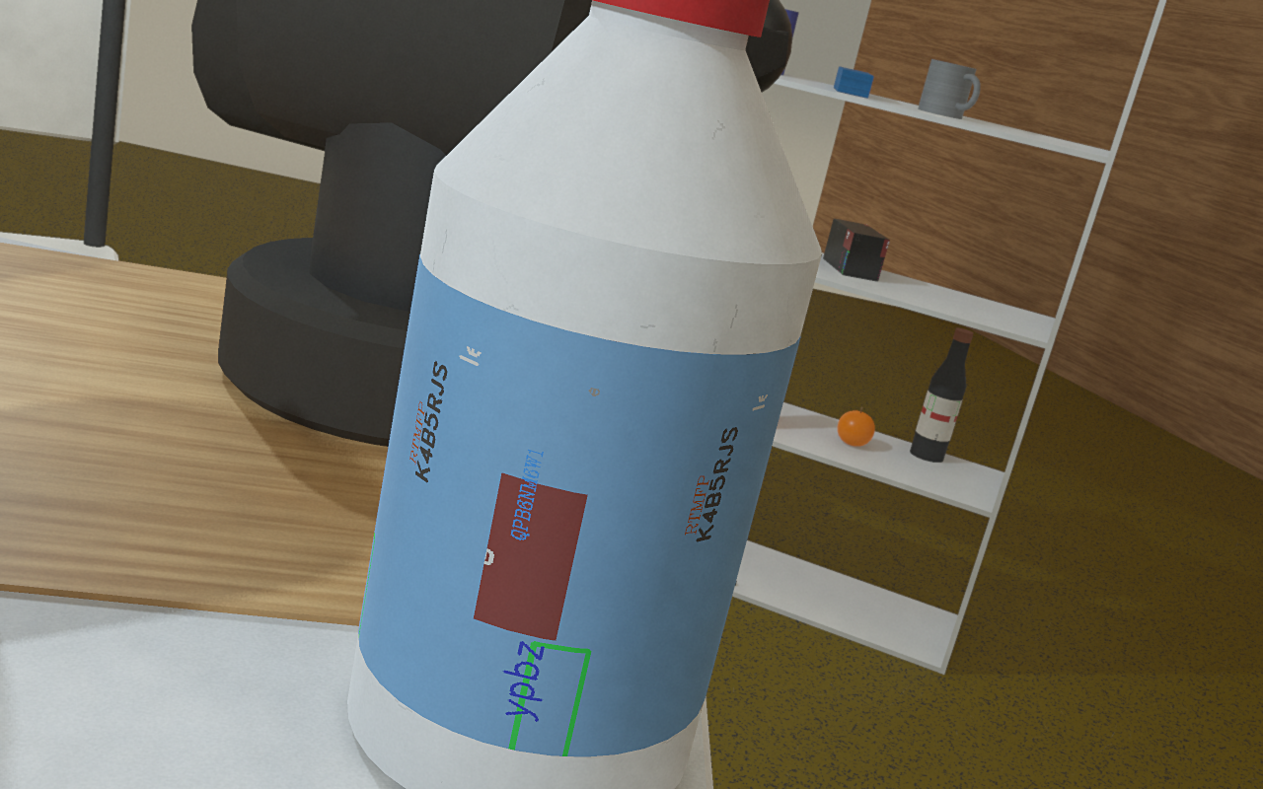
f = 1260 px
Q: Depth to the point at x=620, y=626, please. (Unit: m)
A: 0.2 meters
Q: Please report the distance between the lens and the point at x=822, y=299. (Unit: m)
A: 4.7 meters
Q: How far off is the point at x=620, y=626 from the point at x=893, y=504 in m?
A: 2.7 meters
Q: whats closer to the camera the point at x=893, y=504 or the point at x=1052, y=415
A: The point at x=893, y=504
Q: So how far away from us is the point at x=693, y=419 in this picture in m?
A: 0.2 meters
Q: Looking at this photo, is the point at x=1184, y=187 or the point at x=649, y=645 farther from where the picture was taken?
A: The point at x=1184, y=187
